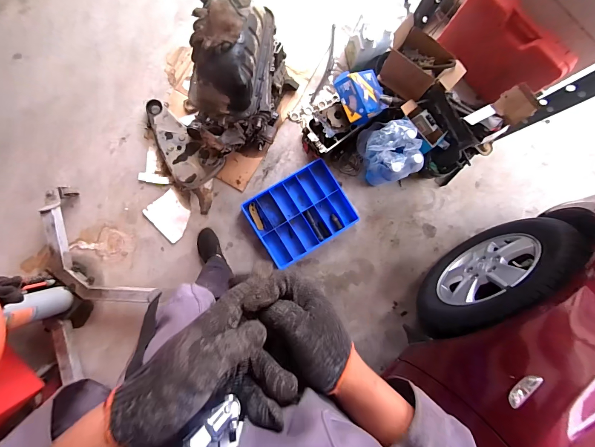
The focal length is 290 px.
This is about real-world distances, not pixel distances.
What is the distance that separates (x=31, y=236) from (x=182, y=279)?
27.39 inches

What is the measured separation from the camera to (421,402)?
32.1cm

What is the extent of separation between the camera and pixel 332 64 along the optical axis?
1478 mm

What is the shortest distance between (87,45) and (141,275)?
1.109m

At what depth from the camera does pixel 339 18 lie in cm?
146.7

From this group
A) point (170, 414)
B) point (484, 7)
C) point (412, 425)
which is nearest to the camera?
point (170, 414)

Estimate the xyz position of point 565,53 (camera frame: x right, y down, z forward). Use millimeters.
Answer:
(1035, -657, 1103)

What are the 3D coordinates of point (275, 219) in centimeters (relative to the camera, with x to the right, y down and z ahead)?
(-10.3, -2.1, 139.2)

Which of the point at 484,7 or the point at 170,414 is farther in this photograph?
the point at 484,7

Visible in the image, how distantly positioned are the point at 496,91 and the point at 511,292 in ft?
3.359

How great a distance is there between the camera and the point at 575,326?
1037 millimetres

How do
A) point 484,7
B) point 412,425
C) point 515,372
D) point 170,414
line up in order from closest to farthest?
point 170,414 < point 412,425 < point 515,372 < point 484,7

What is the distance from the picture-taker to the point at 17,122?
1.372m

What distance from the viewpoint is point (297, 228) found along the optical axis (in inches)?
54.84

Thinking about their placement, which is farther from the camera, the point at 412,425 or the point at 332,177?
the point at 332,177

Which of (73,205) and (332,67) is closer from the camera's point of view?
(73,205)

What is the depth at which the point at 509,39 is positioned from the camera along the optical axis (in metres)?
1.208

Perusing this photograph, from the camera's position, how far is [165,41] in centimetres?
141.7

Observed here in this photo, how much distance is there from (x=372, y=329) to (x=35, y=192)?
1.683 m

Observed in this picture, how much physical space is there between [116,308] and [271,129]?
1.125 m

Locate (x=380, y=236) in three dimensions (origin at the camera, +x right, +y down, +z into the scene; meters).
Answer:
(0.424, 0.062, 1.486)

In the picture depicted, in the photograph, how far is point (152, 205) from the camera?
4.477ft

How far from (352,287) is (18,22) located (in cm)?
201.6
